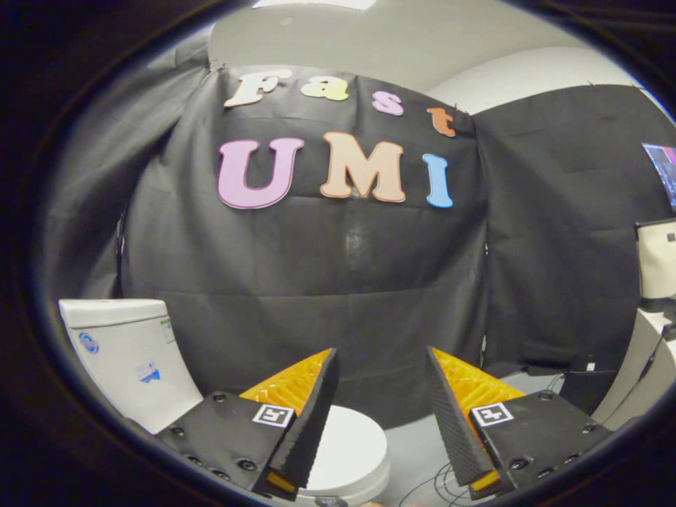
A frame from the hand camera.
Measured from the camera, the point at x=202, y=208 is 68.0 cm away.
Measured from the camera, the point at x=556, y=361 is 64.5 cm away.
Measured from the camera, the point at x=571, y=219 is 65.4 cm away.
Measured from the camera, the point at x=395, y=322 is 80.1 cm away.
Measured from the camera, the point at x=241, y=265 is 69.6 cm away.
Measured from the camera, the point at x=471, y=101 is 113.7 cm away.
